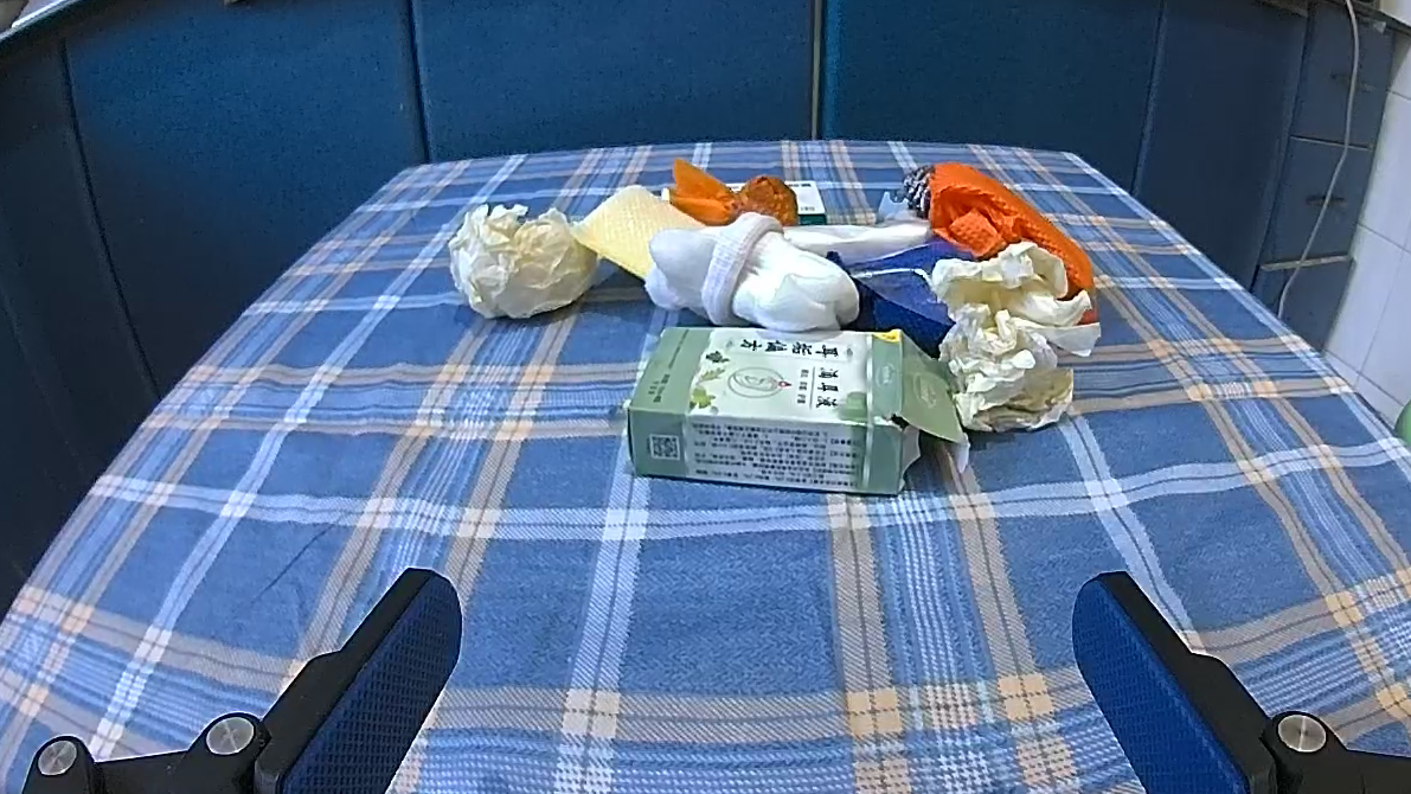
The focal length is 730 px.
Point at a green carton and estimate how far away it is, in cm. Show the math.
Pixel: (783, 411)
Opposite edges: (627, 408), (956, 414)
Span in the image = sqrt((956 - 627)^2 + (414 - 408)^2) = 329 px
Physical span: about 10.3 cm
Distance from the camera = focal length * physical span / span in the image = 730 * 10.3 / 329 = 22.9 cm
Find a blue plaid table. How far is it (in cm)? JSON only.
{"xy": [768, 693], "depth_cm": 16.4}
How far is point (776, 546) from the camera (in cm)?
20.5
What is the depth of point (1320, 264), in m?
1.141
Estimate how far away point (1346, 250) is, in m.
1.167
